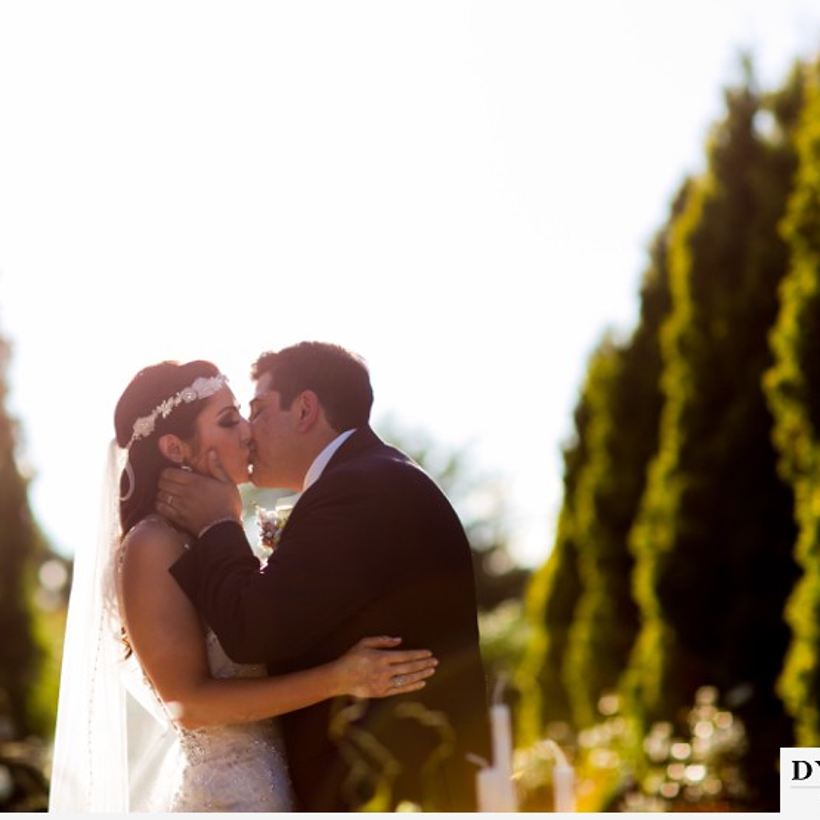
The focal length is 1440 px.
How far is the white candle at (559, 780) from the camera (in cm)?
519.5
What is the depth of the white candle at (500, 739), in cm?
541.4
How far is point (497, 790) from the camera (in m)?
5.076
